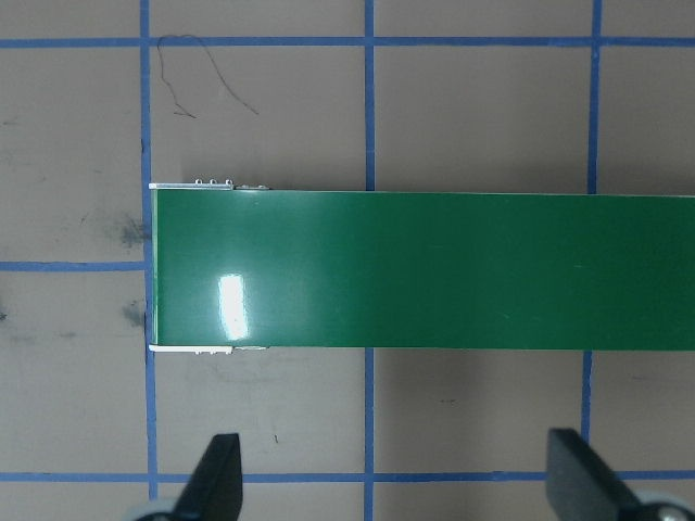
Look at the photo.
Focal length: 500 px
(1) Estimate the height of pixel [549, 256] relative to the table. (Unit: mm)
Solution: 69
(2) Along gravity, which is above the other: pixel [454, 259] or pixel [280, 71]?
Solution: pixel [454, 259]
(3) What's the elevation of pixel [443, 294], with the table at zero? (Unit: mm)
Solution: 69
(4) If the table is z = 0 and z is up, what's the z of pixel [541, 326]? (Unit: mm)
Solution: 68
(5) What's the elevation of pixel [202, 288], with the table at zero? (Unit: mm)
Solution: 69
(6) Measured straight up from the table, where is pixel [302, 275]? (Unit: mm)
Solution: 69
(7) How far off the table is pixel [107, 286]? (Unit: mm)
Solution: 0
